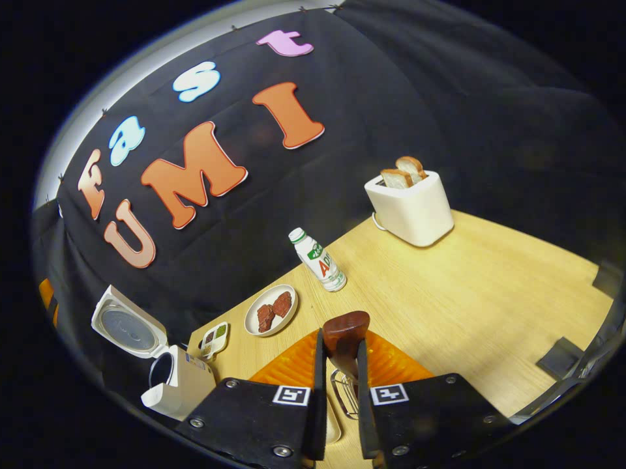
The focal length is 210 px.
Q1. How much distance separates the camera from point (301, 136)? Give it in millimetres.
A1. 692 millimetres

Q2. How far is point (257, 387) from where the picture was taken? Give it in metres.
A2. 0.06 metres

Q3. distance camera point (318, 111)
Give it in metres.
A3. 0.66 metres

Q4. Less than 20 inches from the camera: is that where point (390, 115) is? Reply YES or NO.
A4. NO

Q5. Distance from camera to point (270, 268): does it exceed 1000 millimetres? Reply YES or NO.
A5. NO

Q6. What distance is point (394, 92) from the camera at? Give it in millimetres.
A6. 653 millimetres

